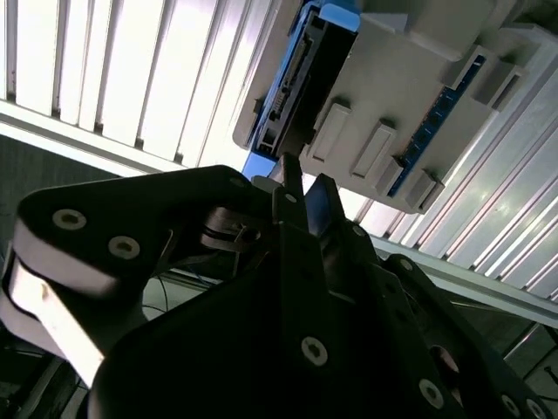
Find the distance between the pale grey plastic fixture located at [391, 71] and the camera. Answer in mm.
It's 289 mm away.
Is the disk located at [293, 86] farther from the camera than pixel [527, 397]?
Yes
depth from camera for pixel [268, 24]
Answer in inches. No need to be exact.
11 in from the camera.
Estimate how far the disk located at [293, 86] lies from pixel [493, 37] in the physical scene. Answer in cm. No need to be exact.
Roughly 22 cm in a straight line.
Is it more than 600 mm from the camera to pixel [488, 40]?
No
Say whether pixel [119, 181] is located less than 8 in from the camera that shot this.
Yes
